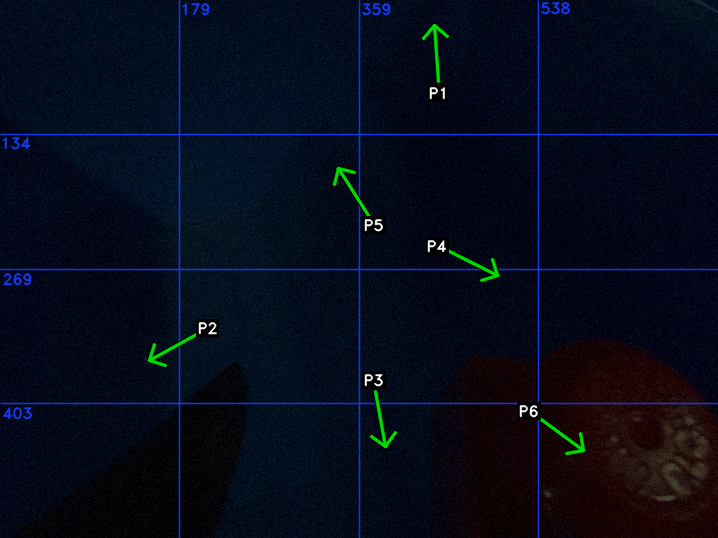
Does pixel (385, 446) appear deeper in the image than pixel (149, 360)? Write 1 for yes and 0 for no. 0
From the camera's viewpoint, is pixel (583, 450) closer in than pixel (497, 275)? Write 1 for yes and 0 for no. 1
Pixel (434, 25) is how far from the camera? 284 millimetres.
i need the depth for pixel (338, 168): 350 millimetres.
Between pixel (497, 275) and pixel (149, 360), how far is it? 229 millimetres.
